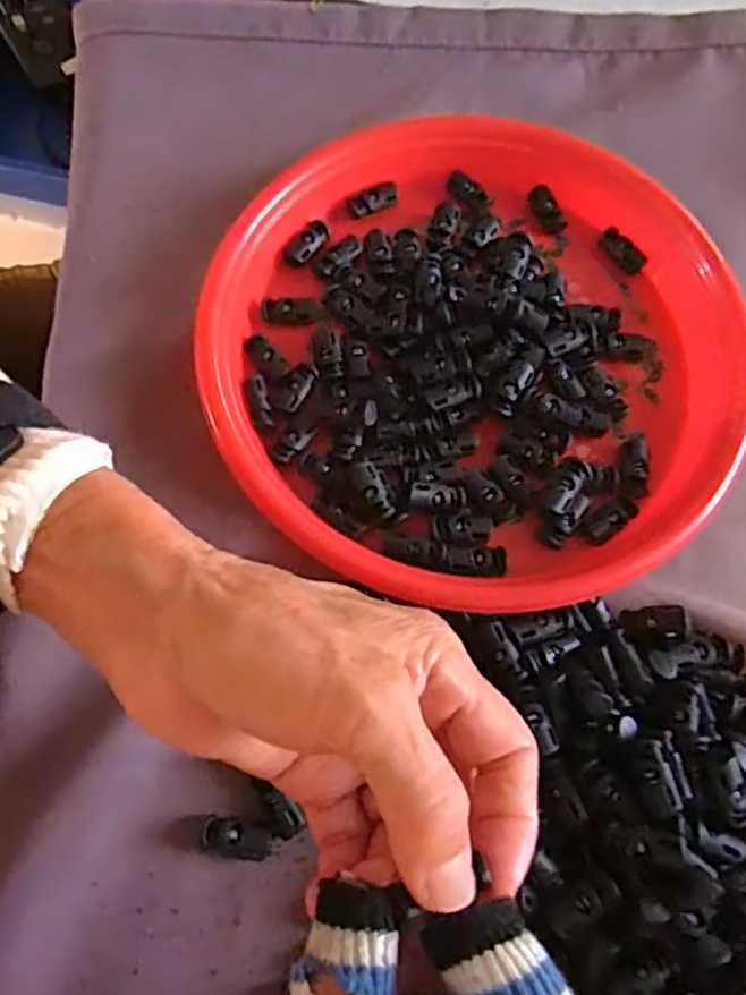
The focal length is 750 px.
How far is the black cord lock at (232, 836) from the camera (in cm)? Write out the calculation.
Edge pixels: (201, 830), (274, 849)
Real size: about 3.0 cm
Apparent size = sqrt((274 - 201)^2 + (849 - 830)^2) = 75 px
Distance from the camera = focal length * real size / apparent size = 750 * 3.0 / 75 = 30.0 cm
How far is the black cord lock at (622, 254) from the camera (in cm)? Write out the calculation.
Edge pixels: (602, 232), (642, 271)
Real size: about 2.9 cm
Apparent size = sqrt((642 - 602)^2 + (271 - 232)^2) = 56 px
Distance from the camera = focal length * real size / apparent size = 750 * 2.9 / 56 = 38.8 cm
